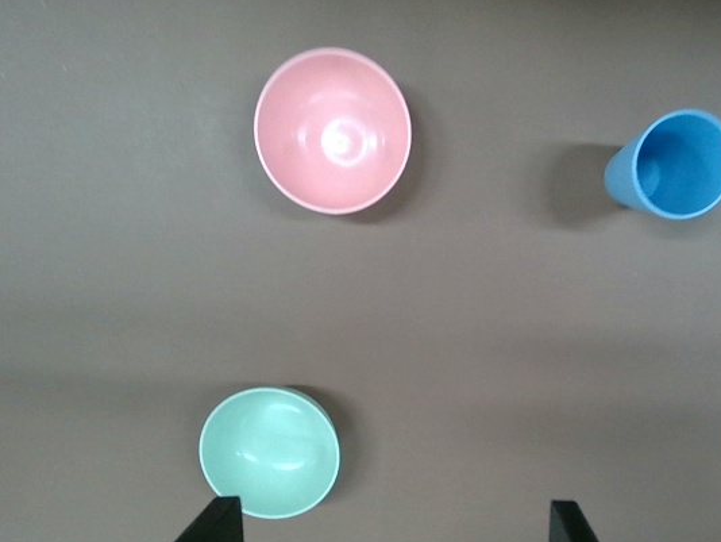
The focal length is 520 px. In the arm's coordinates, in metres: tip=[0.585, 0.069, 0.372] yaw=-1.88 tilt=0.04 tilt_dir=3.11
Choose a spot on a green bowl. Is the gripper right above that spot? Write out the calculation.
Green bowl: pixel (268, 448)
Spot straight below the gripper: (416, 321)
Error right in the image ≈ -0.159 m
Error up in the image ≈ -0.133 m
Image right, in the arm's axes = (cos(yaw), sin(yaw)) = (cos(-1.88), sin(-1.88)) = (-0.304, -0.953)
Image up, in the arm's axes = (-sin(yaw), cos(yaw)) = (0.953, -0.304)
Move = error right × image right + error up × image up = -0.159 × (-0.304, -0.953) + (-0.133) × (0.953, -0.304) = (-0.078, 0.192) m
Goal = tip + move = (0.585, 0.069) + (-0.078, 0.192) = (0.507, 0.261) m
Length of the move = √((-0.078)² + 0.192²) = 0.207 m
Lined up (within 0.02 m)? 0.207 ≥ 0.02, so no
